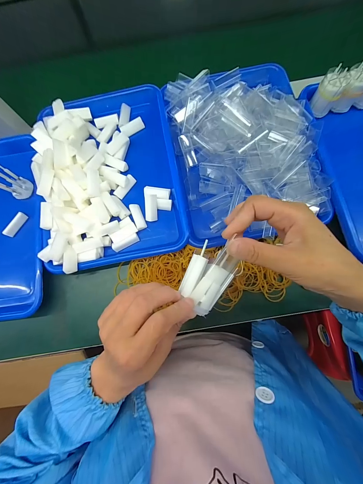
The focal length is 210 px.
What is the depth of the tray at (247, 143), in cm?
36.0
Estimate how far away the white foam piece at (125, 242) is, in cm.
36.3
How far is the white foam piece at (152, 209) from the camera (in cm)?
36.4
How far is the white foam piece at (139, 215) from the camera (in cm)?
37.2
